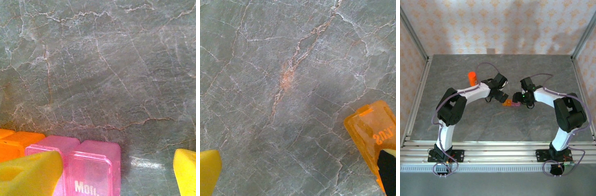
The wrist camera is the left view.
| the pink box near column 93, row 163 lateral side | left |
